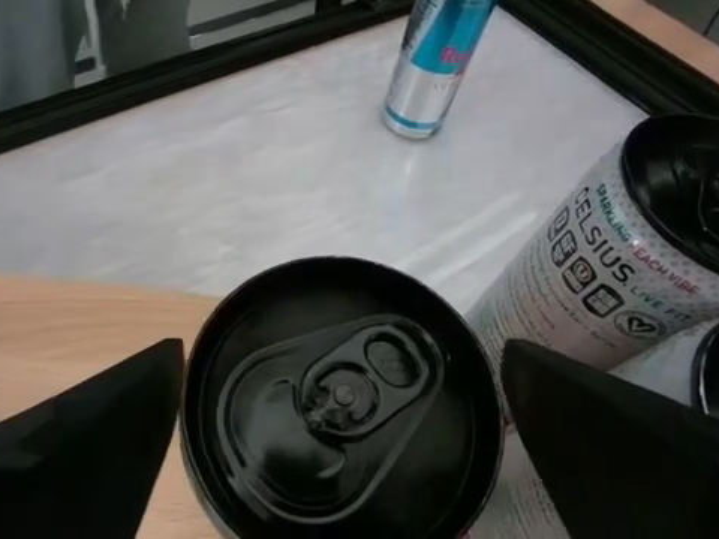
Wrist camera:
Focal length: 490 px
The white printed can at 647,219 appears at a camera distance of 4.3 in.
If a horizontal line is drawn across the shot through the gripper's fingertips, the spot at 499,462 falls below it.
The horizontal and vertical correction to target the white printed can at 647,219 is 2.8 in to the right and 1.2 in up.
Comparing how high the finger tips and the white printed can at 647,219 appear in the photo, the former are lower.
